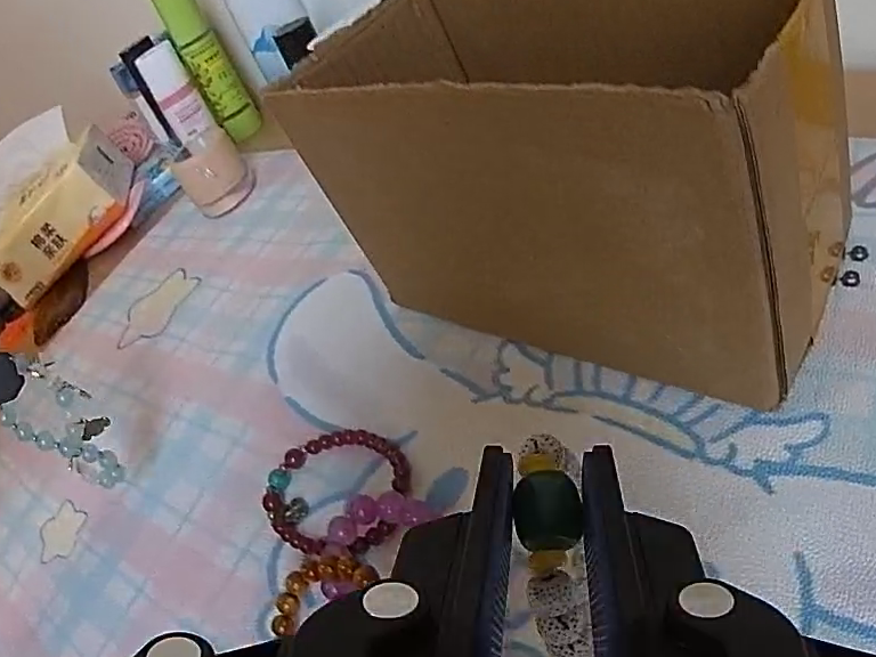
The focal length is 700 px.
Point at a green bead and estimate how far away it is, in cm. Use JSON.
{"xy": [549, 516], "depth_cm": 11.0}
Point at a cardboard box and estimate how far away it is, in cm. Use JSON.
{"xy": [568, 151], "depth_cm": 16.9}
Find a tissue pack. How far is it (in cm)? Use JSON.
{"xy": [74, 192], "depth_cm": 43.8}
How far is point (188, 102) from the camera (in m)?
0.497
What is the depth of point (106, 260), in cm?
47.1
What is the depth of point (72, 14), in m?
0.638
